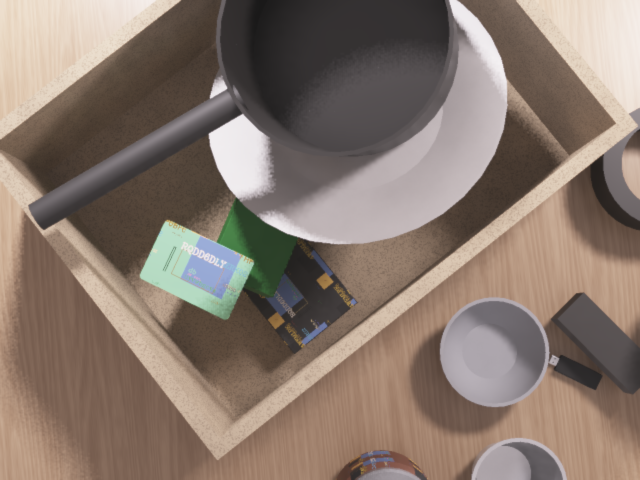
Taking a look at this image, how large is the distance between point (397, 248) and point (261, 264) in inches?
5.27

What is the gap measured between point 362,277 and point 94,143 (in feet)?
0.878

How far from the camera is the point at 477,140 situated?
2.915 feet

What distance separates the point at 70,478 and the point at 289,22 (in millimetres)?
441

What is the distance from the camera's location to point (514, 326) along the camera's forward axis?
1.020 m

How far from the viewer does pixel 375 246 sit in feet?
3.384

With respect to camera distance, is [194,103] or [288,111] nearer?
[288,111]

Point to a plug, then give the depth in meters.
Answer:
[576,371], 1.019 meters

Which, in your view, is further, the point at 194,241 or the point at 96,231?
the point at 96,231

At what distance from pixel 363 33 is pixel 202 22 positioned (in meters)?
0.146

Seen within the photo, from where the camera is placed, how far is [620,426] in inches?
40.26

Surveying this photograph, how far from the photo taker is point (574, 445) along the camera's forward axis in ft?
3.351

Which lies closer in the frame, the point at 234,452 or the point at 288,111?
the point at 288,111

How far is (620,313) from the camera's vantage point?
1.030 meters

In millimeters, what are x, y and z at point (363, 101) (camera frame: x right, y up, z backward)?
(34, 108, -907)

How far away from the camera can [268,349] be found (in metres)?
1.025

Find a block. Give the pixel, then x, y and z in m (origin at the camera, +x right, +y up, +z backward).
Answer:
(601, 341), at (0.242, -0.087, -0.996)

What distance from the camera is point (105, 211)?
1.034 m

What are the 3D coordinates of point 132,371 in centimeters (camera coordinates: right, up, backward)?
(-16.6, -11.6, -102.7)
